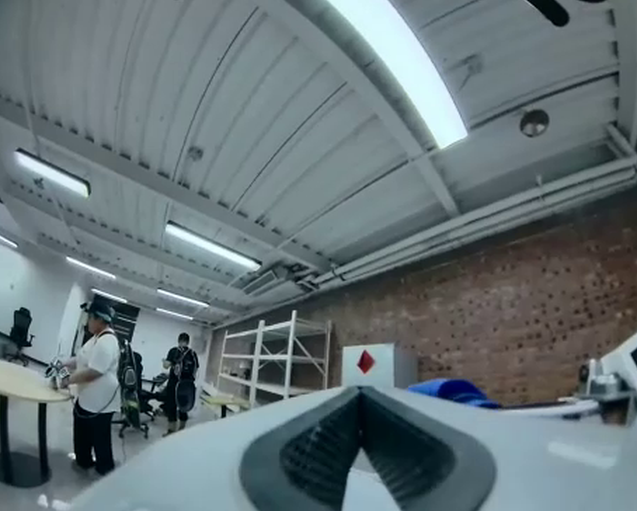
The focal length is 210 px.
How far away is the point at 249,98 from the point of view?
1.335m

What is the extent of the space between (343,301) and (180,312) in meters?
4.380

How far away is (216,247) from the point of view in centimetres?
236.8

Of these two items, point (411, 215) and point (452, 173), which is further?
point (411, 215)

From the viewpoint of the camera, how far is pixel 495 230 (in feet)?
5.229

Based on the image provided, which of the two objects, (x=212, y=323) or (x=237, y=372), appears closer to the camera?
(x=237, y=372)

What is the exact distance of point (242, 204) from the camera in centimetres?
230.7

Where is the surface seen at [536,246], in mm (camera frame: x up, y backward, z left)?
(145, -1272, -1869)

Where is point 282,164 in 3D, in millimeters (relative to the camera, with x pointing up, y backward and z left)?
(796, -1827, 323)

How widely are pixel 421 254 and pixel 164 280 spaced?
5.208 m

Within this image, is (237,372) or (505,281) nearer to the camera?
(505,281)

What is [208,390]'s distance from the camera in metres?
4.498

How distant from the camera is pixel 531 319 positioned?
1118mm

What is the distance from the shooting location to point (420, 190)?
1.844m

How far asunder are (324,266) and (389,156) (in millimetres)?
1815

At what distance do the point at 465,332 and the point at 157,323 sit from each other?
20.634 feet

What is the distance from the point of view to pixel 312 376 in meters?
2.693
